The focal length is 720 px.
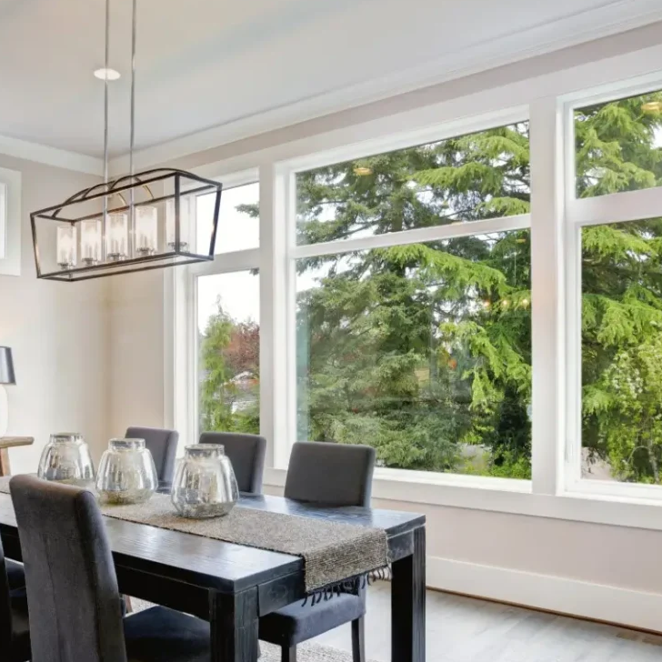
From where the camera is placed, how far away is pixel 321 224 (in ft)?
15.7

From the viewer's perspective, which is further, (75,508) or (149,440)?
(149,440)

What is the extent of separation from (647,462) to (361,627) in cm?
178

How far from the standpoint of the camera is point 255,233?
5071 millimetres

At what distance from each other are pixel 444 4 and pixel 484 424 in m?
2.16

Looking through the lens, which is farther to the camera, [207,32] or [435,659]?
[207,32]

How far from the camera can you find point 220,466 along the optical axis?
2432 millimetres

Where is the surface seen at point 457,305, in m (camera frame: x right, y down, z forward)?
(0.72, -0.15, 4.20)

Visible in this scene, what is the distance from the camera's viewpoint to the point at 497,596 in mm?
3810

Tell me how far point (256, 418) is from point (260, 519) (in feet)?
8.49

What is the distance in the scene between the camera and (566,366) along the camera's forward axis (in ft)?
12.4

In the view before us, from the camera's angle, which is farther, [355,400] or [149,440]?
[355,400]

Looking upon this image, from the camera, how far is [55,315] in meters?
5.39

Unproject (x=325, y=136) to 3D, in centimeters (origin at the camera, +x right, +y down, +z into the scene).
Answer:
(-4, -122, 462)

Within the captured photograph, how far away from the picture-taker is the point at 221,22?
354 centimetres

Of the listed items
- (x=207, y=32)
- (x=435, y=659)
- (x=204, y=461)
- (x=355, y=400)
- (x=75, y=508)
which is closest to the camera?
(x=75, y=508)

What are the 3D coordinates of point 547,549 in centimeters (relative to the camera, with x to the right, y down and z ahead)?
(111, 112, 370)

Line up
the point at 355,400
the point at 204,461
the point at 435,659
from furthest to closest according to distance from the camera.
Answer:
the point at 355,400 > the point at 435,659 > the point at 204,461

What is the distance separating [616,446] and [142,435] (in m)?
2.44

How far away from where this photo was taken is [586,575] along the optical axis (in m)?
3.57

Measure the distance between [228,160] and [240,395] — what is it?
1.67 metres

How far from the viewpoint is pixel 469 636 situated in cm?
334

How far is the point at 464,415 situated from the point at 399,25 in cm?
209
